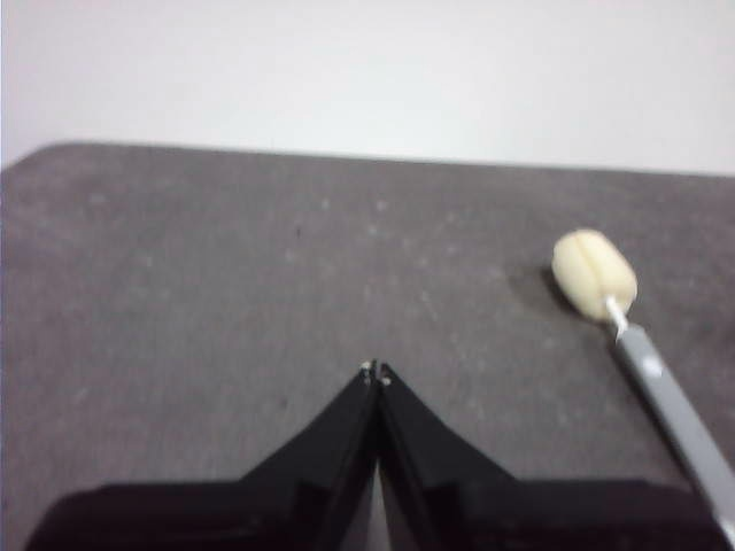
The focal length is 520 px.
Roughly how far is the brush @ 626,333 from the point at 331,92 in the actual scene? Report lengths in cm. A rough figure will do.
The distance is about 50cm.
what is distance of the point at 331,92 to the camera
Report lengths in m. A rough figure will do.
Its depth is about 0.71m.
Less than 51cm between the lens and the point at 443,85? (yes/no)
no
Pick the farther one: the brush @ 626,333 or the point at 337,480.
The brush @ 626,333, it's more distant.
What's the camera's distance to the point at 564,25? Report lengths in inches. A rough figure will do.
Roughly 27in from the viewpoint.
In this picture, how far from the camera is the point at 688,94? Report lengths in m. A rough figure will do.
Its depth is about 0.76m.
